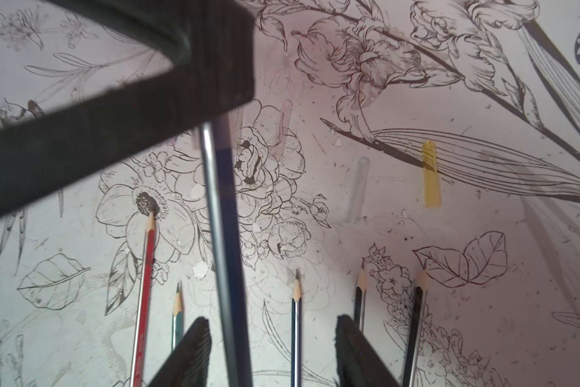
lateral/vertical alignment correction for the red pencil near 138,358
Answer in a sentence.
Move 98 mm to the left and 106 mm down to align with the red pencil near 138,358.

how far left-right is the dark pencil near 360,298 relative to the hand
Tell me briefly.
62 mm to the right, roughly.

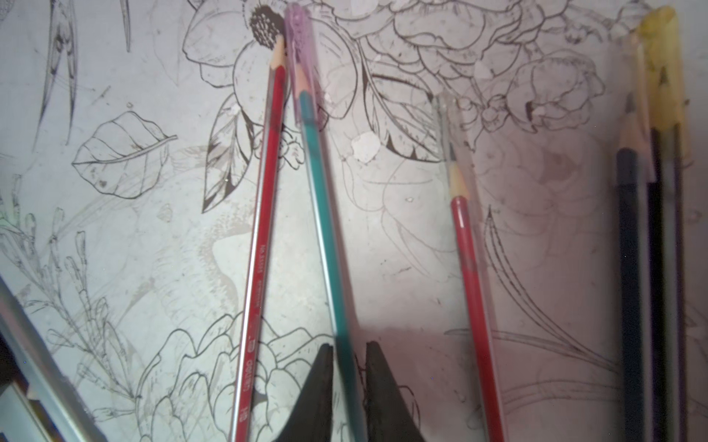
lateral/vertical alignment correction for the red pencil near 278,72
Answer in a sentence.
Move 30 mm to the left and 92 mm up to align with the red pencil near 278,72.

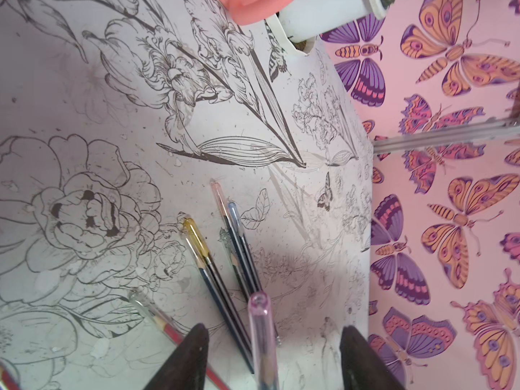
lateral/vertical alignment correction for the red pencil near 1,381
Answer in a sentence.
Move 147 mm to the left and 51 mm down to align with the red pencil near 1,381.

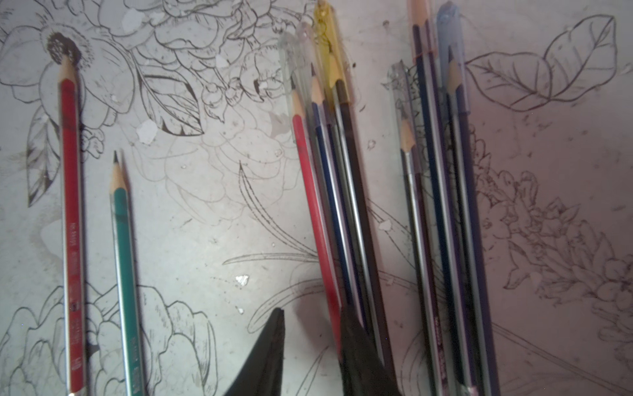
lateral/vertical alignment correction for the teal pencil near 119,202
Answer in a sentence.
Move 97 mm to the left and 34 mm up to align with the teal pencil near 119,202.

